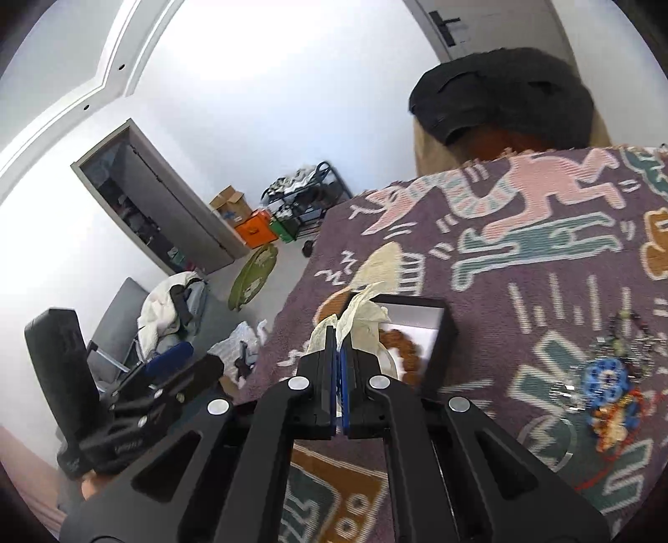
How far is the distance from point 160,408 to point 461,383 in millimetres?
230

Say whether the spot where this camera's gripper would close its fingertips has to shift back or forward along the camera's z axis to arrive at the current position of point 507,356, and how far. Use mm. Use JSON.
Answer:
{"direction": "forward", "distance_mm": 52}

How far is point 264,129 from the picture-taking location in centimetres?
172.4

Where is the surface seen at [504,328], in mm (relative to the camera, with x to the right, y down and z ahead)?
(161, 57, 200)

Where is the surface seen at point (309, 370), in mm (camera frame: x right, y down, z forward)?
(-9, 39, 91)

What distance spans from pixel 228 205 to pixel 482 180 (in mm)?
2431

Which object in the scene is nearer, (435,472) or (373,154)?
(435,472)

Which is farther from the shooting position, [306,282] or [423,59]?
[423,59]

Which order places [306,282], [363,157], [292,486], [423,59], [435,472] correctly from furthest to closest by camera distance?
[363,157] > [423,59] > [306,282] > [292,486] > [435,472]

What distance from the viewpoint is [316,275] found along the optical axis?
1.370ft

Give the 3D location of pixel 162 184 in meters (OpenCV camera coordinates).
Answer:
(-1.822, -0.881, 2.172)

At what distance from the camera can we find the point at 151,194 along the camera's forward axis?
2271mm

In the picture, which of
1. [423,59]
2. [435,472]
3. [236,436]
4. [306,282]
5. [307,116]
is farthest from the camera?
[307,116]

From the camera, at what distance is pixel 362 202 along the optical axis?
0.473 meters

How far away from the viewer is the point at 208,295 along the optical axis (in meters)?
1.425

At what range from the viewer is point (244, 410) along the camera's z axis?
0.237 feet

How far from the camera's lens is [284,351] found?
1.103 ft

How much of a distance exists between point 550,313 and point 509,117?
18.44 inches

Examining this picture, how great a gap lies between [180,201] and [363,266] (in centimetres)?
270.2

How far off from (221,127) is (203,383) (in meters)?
2.226

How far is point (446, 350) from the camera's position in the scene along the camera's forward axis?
19.9cm

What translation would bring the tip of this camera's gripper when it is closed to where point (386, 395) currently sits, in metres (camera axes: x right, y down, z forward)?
(0.015, 0.004, -0.056)

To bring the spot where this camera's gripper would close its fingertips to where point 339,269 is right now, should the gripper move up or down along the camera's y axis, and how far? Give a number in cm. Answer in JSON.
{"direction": "up", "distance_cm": 3.4}

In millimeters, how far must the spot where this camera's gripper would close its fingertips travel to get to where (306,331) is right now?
226

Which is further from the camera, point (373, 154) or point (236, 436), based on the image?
point (373, 154)

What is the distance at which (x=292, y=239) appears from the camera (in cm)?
231.2

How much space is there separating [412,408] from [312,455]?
21.5cm
